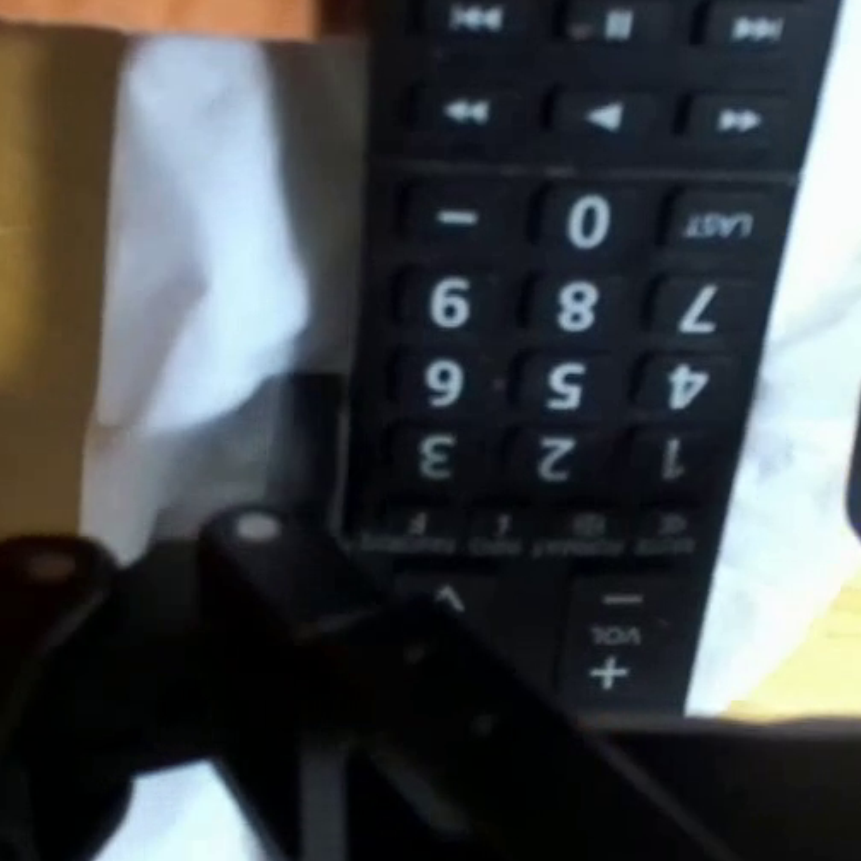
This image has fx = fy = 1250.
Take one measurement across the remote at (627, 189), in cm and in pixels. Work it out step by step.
Physical span ≈ 4.8 cm
Endpoints: (367, 169), (791, 203)
Span in pixels = √((791 - 367)² + (203 - 169)²) = 425 px
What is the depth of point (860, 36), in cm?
16.0
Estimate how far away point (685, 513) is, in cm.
15.9
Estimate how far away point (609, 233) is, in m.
0.142
